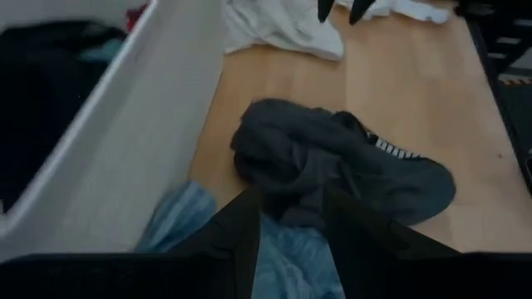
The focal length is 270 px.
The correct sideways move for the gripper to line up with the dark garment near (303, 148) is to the right.
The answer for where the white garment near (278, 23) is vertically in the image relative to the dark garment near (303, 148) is up.
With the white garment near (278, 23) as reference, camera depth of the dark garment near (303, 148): closer.
